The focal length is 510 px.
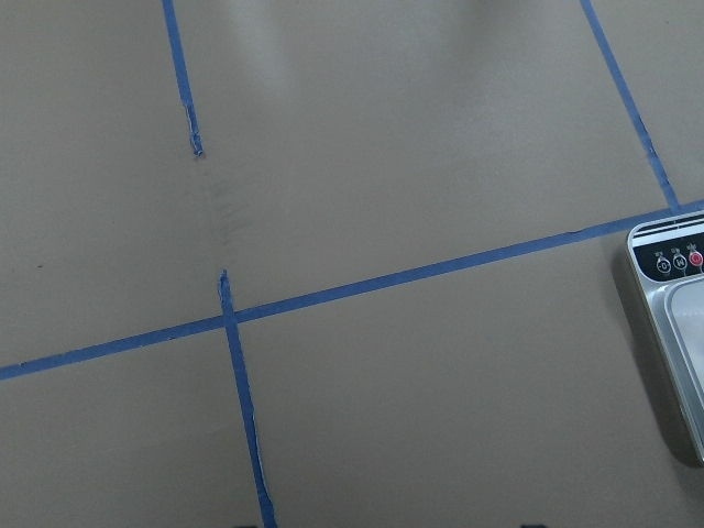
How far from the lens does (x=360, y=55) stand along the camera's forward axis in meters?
0.482

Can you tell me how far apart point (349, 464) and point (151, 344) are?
18.5cm

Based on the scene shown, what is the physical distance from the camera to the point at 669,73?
1.594 ft

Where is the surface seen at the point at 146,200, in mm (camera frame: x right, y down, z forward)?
(-178, -57, 442)

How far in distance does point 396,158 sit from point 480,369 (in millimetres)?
196

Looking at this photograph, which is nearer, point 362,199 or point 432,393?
point 432,393

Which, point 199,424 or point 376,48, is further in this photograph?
point 376,48

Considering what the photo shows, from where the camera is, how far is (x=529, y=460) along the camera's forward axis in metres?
0.401

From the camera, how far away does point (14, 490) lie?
38.5 centimetres

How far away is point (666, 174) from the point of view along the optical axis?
462 mm

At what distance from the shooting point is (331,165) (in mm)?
455

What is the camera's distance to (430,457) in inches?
15.75

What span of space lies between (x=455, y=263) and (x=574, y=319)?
0.109 meters

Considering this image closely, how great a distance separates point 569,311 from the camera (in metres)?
0.430

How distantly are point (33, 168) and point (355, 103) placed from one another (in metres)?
0.290

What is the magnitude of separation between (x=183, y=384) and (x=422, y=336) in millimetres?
197

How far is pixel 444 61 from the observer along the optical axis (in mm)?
483

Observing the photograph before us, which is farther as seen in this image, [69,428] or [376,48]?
[376,48]

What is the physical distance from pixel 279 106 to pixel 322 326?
20.5cm

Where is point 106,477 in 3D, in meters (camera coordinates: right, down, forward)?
(-0.188, 0.161, 0.389)

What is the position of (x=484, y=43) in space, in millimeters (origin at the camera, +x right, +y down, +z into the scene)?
(126, -214, 489)
